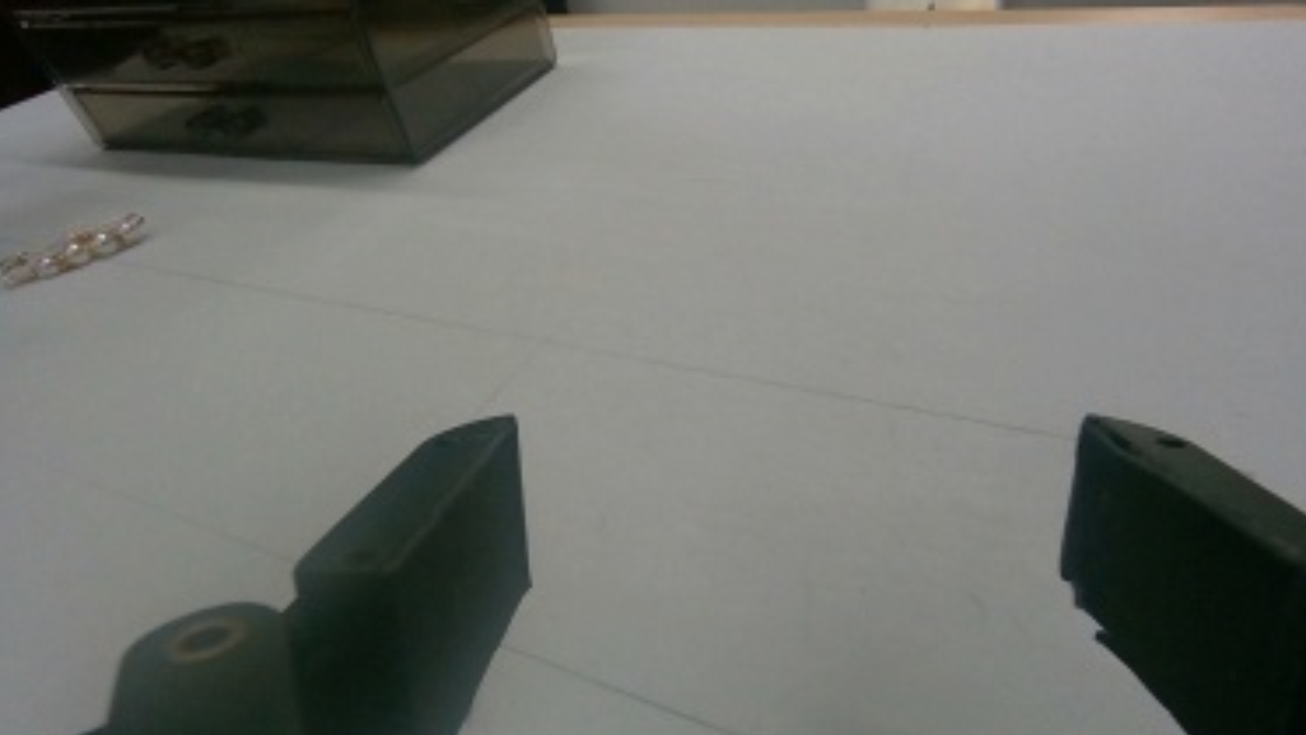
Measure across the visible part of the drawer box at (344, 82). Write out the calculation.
Real span ≈ 25.2 cm
Edges: (57, 82), (533, 82)
Span in the image = 533 - 57 = 476 px
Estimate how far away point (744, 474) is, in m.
0.185
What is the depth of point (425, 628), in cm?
6.8
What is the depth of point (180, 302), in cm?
28.4
